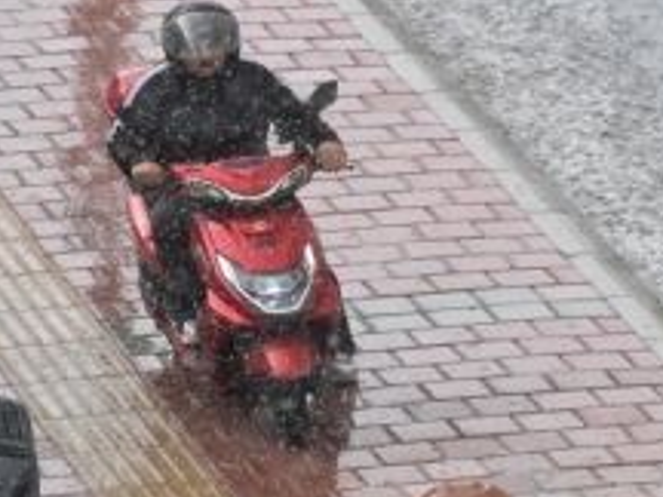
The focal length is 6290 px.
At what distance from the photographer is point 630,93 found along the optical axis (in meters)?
28.9

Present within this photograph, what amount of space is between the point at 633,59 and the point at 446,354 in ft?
17.0

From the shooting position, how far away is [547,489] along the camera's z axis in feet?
74.6

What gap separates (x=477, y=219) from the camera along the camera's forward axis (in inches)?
1050

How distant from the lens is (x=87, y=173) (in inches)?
1064

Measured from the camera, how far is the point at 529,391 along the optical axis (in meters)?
24.1

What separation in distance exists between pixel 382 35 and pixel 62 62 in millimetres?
1781

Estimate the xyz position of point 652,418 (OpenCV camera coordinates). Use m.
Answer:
(1.21, 0.64, 23.80)

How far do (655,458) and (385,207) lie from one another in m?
3.78

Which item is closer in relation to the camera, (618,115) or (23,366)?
(23,366)

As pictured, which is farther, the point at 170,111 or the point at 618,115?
the point at 618,115

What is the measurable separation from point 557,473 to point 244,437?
4.01 ft

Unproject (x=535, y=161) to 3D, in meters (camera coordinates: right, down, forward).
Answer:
(0.90, -0.39, 27.83)

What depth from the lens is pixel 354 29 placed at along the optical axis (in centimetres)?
2982

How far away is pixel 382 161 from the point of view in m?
27.5

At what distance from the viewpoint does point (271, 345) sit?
74.9ft

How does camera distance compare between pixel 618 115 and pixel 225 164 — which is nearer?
pixel 225 164

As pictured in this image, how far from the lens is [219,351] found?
23.2 m

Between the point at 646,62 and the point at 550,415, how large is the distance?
19.1 feet

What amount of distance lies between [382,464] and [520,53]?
686 centimetres

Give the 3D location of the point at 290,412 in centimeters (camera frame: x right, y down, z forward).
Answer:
(-15, 60, 2290)
